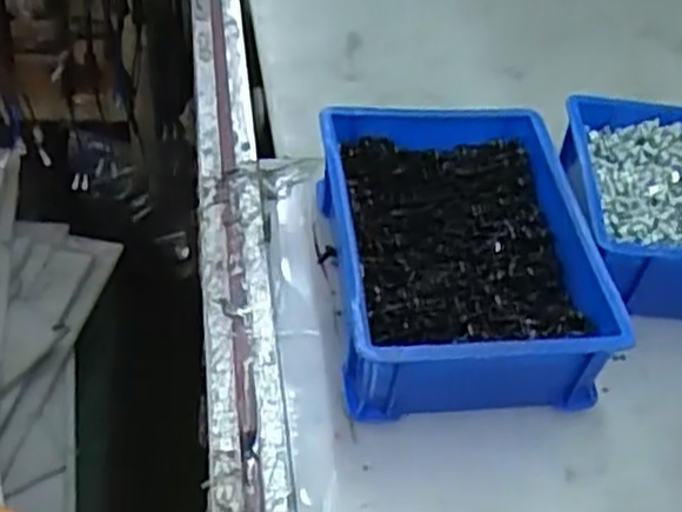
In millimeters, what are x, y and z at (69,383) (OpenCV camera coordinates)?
(-345, 162, 1128)

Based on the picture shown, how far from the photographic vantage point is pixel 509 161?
54.6cm

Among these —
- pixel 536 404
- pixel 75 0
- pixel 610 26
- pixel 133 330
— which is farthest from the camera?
pixel 133 330

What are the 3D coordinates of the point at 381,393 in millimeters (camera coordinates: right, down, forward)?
(21, 70, 443)

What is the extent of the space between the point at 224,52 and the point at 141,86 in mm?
558

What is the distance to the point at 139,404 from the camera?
1.50m

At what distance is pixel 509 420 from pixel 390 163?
0.579 feet

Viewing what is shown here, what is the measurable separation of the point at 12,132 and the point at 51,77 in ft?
0.29

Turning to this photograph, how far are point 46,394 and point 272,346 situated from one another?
0.70 m

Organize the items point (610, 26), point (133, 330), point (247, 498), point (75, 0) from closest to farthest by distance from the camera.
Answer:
point (247, 498)
point (610, 26)
point (75, 0)
point (133, 330)

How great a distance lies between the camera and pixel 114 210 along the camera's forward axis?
1373mm

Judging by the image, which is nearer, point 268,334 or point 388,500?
point 388,500

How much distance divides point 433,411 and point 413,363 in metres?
0.06

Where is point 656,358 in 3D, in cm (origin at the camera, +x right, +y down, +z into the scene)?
(19.0, 6.2, 51.1)

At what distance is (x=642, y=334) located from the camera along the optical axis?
522 millimetres

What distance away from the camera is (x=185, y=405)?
1475mm

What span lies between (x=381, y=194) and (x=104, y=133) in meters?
0.87

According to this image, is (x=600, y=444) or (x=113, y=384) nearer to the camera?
(x=600, y=444)

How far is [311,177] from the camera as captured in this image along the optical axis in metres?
0.58

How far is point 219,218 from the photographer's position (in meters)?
0.55

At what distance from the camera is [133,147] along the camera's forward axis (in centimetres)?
126.0

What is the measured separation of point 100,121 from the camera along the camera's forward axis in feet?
4.12

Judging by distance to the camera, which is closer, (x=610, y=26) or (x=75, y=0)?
(x=610, y=26)
